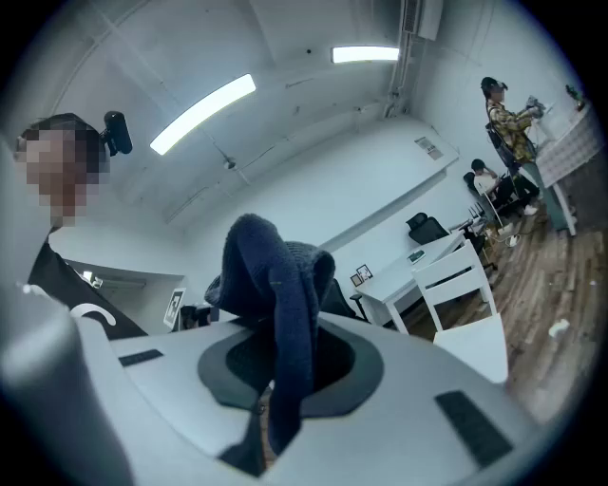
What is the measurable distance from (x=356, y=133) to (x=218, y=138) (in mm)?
2269

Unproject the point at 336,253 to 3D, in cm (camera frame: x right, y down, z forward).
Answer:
(49.9, 15.0, 191.9)

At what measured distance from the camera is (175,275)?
1786 millimetres

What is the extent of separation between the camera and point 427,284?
59.2 centimetres

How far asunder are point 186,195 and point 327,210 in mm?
2187

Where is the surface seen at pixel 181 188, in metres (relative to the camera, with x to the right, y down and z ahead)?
(-1.775, -0.822, 1.738)

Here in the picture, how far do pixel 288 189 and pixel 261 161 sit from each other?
0.61 metres

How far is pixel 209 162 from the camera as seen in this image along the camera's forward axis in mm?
1685

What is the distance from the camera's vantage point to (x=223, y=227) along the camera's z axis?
85.78 inches

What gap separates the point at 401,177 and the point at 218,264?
3.11 metres

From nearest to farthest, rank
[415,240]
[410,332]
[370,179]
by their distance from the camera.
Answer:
1. [410,332]
2. [415,240]
3. [370,179]

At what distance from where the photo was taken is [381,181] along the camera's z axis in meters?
1.88

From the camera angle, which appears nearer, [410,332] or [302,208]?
[410,332]

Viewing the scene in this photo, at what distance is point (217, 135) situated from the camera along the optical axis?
1.42 m

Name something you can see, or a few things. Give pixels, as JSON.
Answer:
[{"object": "dark blue cloth", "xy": [276, 285]}]

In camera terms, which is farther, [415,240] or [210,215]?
[210,215]

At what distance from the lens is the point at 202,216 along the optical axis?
2.31m

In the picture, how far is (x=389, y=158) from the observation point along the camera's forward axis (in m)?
1.93
